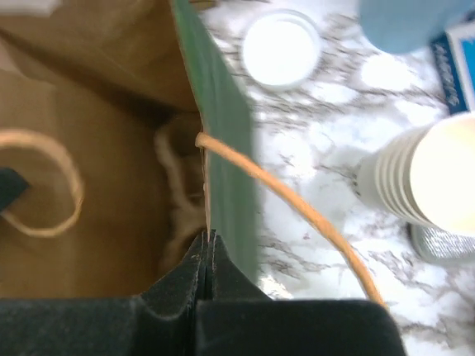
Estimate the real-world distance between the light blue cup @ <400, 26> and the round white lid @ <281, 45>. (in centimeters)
13.0 centimetres
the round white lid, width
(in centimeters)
10.2 centimetres
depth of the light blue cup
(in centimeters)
35.1 centimetres
